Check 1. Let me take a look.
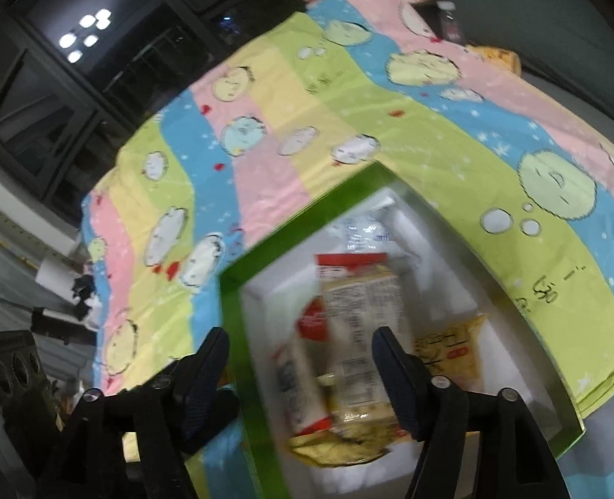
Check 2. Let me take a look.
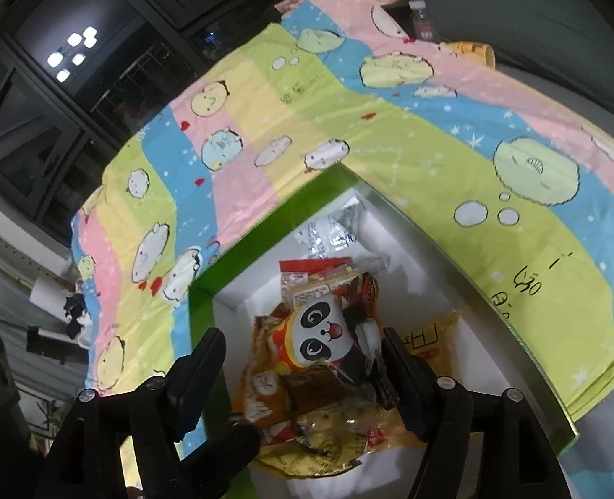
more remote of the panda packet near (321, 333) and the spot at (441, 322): the spot at (441, 322)
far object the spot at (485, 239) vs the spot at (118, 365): the spot at (118, 365)
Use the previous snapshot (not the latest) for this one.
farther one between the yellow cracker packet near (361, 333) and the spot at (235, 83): the spot at (235, 83)
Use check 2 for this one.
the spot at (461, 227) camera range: 210 mm
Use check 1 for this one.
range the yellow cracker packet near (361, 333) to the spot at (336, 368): 29 mm
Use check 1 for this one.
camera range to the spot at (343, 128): 409 mm
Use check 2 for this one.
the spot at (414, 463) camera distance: 123 mm
